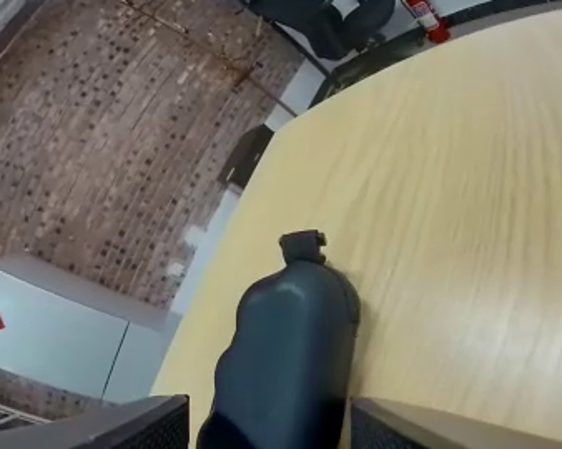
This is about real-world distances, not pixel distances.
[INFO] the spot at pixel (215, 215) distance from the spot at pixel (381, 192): 1.83 meters
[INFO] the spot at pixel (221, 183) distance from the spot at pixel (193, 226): 0.39 meters
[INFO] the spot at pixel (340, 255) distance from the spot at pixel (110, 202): 1.81 meters
